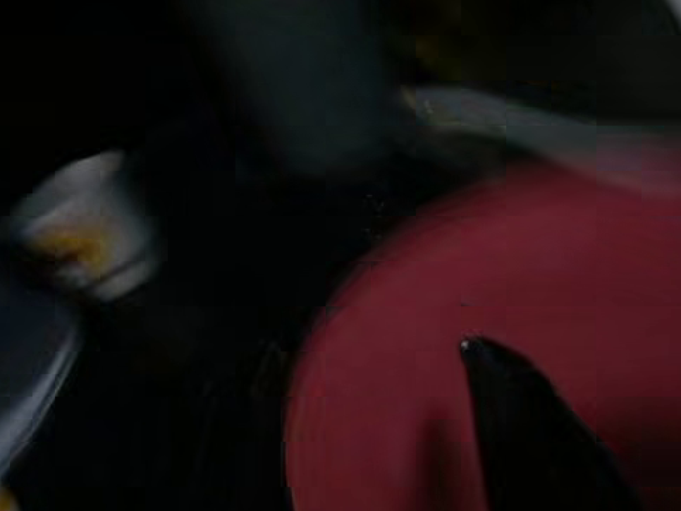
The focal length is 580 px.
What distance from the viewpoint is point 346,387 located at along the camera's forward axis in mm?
227

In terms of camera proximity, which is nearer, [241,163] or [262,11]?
[262,11]

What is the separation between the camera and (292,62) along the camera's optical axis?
1.247 feet

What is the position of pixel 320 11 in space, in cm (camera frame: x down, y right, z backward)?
(-15.1, -1.2, -36.1)

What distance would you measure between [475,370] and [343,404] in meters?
0.126

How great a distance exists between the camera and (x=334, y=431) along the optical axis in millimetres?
211

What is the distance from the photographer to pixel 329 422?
213mm

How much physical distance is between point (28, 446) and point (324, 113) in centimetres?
28.1

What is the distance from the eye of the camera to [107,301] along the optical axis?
1.379 feet

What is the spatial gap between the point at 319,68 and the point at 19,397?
0.908 ft

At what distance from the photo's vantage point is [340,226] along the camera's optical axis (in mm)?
385

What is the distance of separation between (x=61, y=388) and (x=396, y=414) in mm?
238

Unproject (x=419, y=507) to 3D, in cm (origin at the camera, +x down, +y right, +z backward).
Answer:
(8.6, 2.7, -19.1)

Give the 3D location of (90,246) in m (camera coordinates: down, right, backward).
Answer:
(-0.006, -0.177, -0.403)

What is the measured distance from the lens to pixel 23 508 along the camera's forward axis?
0.907ft

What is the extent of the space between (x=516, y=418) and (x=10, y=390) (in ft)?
1.110

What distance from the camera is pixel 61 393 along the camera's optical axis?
1.148 feet

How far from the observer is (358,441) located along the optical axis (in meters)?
0.210

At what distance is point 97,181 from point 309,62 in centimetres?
16.2
